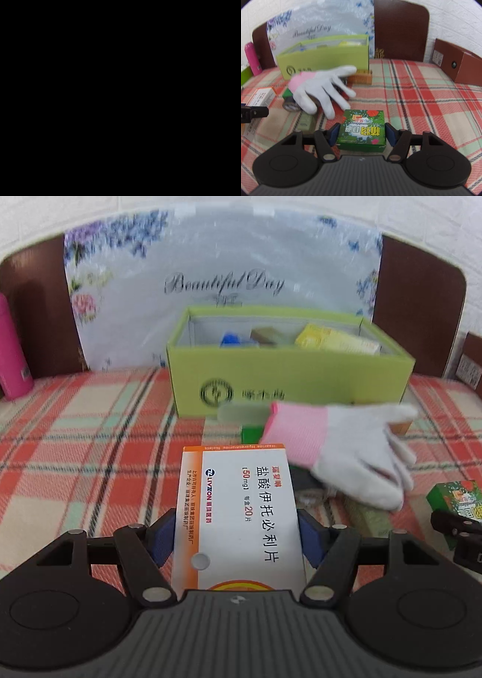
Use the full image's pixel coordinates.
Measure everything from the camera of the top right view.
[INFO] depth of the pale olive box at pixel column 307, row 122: 16 centimetres.
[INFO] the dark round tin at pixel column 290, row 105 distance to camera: 20 centimetres.
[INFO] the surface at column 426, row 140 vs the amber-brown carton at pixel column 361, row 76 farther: The amber-brown carton at pixel column 361, row 76.
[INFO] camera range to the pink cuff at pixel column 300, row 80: 20 centimetres.
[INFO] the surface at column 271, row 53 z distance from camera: 39 centimetres.
